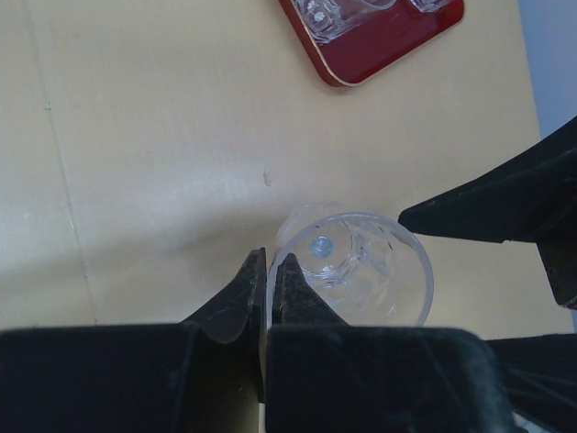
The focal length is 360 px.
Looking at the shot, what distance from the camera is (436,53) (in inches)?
16.06

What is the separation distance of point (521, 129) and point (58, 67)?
536mm

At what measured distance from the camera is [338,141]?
0.33 m

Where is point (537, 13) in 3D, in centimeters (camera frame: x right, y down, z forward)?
(36.0, -29.4, 51.8)

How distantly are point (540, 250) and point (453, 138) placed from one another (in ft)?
0.83

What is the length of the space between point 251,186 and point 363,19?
209 millimetres

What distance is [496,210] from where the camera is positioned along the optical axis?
0.18 metres

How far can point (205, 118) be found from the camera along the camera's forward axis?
26.6cm

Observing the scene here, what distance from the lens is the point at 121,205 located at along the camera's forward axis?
23.3cm

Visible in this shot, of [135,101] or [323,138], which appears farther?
[323,138]

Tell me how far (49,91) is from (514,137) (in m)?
0.52

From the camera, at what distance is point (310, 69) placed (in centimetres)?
31.8

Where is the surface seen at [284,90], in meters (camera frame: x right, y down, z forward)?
(-0.003, -0.106, 0.303)

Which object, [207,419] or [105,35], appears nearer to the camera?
[207,419]

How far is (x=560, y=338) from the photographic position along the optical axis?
11.8 centimetres

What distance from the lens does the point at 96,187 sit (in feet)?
0.74

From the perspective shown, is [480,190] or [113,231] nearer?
[480,190]

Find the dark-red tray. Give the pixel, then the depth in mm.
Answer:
(396,46), 370 mm
